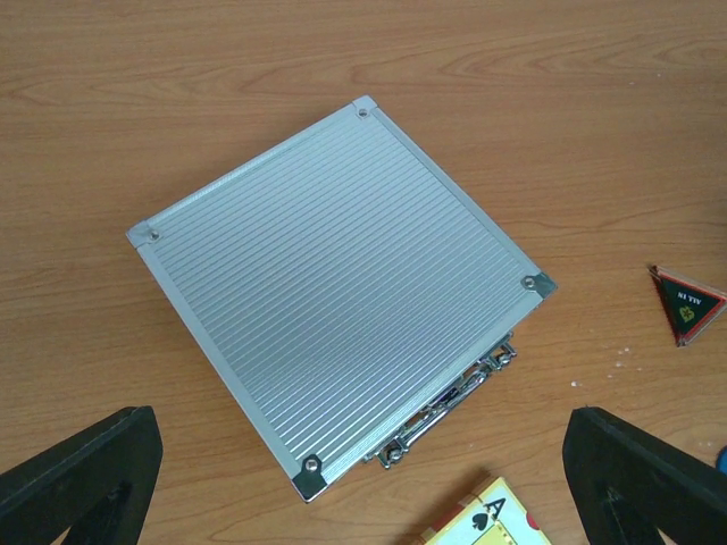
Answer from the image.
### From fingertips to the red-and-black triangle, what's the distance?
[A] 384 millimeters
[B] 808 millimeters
A

